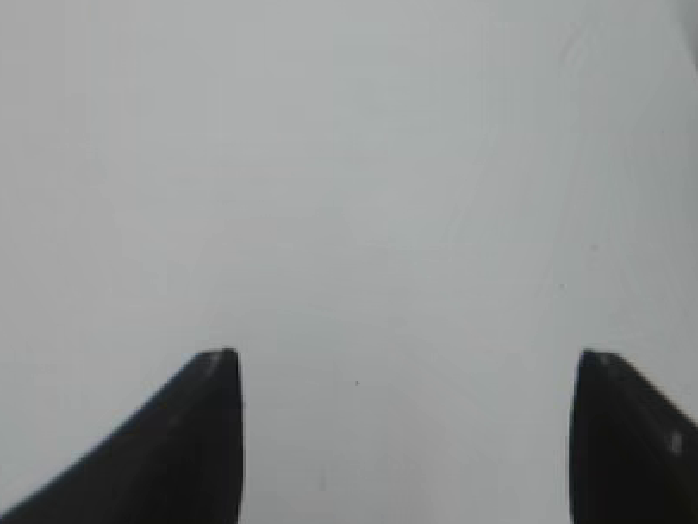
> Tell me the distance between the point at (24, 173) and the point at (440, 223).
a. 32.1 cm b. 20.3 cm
b
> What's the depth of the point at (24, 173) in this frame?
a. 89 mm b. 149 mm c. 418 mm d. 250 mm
c
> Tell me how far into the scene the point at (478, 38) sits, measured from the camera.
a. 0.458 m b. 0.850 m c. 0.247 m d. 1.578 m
a
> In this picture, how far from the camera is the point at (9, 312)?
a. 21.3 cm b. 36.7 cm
b
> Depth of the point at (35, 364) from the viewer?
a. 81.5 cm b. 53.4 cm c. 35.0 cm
c
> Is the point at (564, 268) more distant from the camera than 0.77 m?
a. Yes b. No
b
